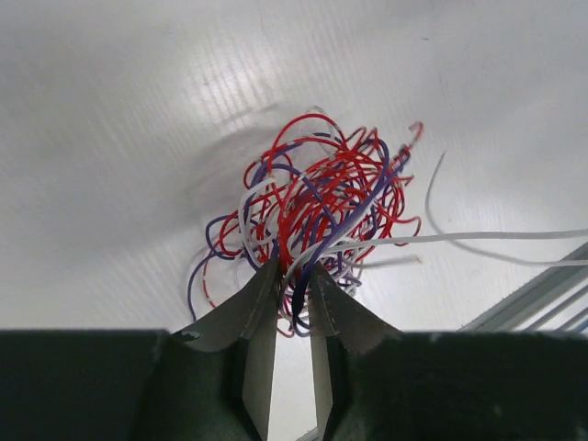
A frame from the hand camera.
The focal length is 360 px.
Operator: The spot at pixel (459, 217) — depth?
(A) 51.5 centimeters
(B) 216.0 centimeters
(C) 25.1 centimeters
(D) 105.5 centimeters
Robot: C
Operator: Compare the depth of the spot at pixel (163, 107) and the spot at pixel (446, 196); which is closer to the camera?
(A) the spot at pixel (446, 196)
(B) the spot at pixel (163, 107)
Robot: B
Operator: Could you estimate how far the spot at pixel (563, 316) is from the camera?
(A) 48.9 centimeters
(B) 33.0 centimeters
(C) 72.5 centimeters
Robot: B
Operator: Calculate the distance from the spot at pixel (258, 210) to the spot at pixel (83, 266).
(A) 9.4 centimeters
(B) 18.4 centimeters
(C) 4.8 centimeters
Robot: A
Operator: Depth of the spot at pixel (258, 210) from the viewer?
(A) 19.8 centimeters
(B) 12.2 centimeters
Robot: A
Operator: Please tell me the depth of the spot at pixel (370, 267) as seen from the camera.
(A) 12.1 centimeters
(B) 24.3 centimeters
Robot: B
